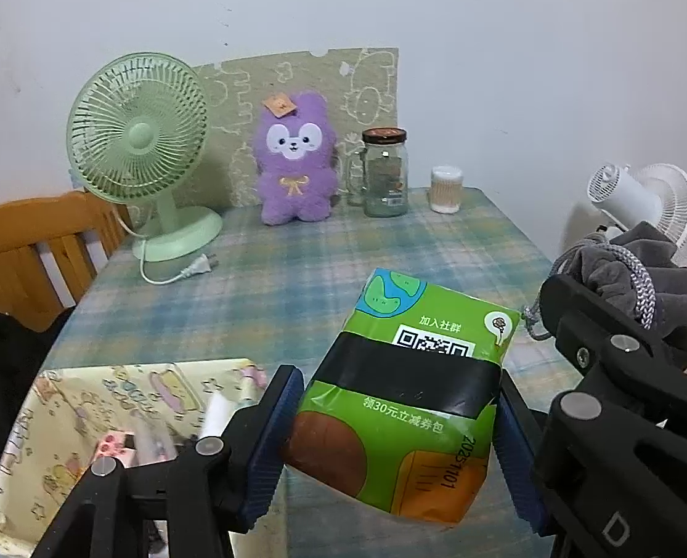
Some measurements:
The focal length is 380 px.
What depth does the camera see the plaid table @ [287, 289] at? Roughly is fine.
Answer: Approximately 480 mm.
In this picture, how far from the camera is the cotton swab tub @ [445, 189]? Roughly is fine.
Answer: Approximately 611 mm.
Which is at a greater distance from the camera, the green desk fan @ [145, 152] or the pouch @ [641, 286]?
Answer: The green desk fan.
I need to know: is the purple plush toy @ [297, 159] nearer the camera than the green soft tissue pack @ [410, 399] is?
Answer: No.
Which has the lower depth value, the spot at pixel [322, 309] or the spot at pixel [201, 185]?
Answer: The spot at pixel [322, 309].
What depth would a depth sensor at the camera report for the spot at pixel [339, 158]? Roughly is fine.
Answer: Approximately 688 mm.
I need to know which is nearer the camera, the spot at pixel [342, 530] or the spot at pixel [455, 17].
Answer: The spot at pixel [342, 530].
